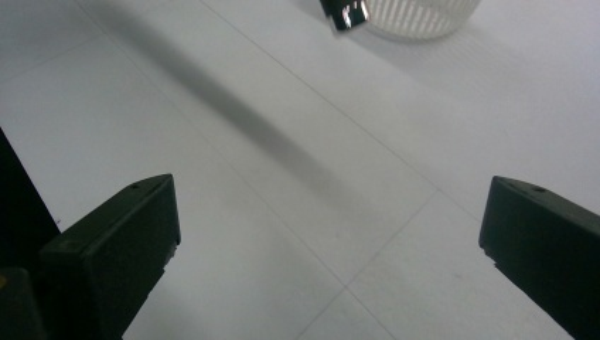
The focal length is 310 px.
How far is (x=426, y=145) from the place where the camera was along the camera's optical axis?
0.743 feet

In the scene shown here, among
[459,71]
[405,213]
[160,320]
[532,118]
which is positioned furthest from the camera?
[459,71]

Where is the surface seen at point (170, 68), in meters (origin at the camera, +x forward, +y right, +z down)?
(0.262, -0.110, -0.086)

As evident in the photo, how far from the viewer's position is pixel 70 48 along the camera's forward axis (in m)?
0.273

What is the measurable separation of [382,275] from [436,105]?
0.142 metres

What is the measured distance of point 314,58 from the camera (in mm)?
268

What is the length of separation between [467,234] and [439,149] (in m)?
0.064

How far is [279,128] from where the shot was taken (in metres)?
0.234

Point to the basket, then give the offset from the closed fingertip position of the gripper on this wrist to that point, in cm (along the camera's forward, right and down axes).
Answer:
(416, 17), offset (14.2, 8.9, -13.3)

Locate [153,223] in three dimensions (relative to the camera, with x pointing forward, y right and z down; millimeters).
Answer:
(77, -36, 13)

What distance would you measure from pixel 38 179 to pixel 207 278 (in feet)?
0.467

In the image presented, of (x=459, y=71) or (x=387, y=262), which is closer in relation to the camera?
(x=387, y=262)

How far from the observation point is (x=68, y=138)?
0.229 m

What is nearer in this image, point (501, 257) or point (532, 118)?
point (501, 257)

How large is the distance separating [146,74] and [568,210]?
0.284m

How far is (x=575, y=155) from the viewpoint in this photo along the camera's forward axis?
0.223 metres

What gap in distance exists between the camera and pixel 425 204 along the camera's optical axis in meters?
0.205

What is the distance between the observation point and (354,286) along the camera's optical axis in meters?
0.181
